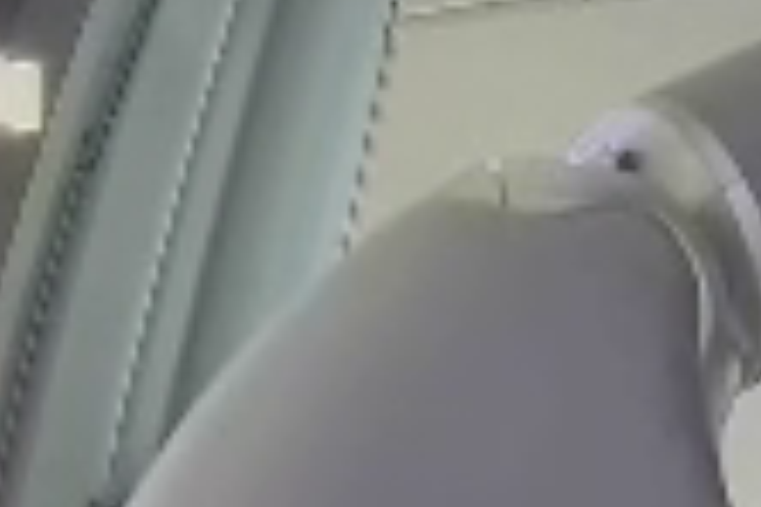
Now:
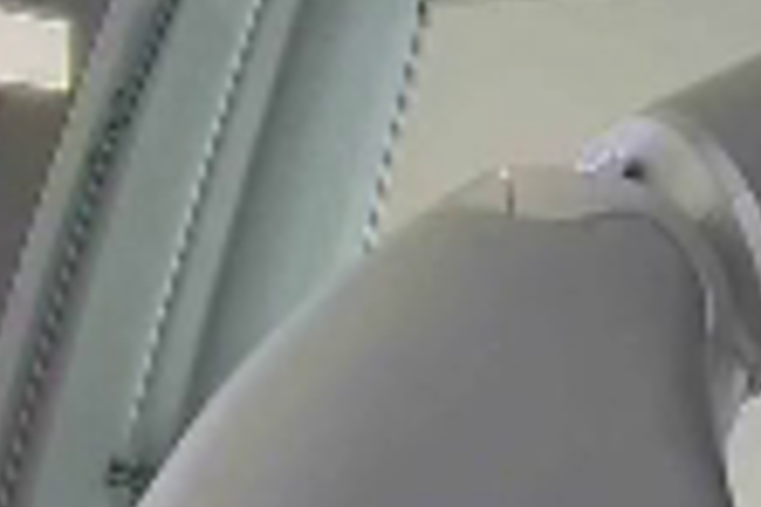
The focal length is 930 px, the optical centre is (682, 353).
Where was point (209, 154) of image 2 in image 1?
[177, 193]
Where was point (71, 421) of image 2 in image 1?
[48, 464]
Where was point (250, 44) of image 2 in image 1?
[215, 82]
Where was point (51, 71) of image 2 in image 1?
[20, 112]
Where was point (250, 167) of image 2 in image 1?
[218, 204]
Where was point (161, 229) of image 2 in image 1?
[131, 270]
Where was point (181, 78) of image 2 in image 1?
[148, 118]
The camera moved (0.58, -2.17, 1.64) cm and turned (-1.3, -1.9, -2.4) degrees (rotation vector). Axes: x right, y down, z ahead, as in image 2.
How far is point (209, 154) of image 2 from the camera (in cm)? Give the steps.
Match in image 1: (177, 193)
Lens distortion: too large to triangulate
Estimated depth ≈ 206.4 cm
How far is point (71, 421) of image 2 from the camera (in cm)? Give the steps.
Match in image 1: (48, 464)
Lens distortion: too large to triangulate
Estimated depth ≈ 171.2 cm
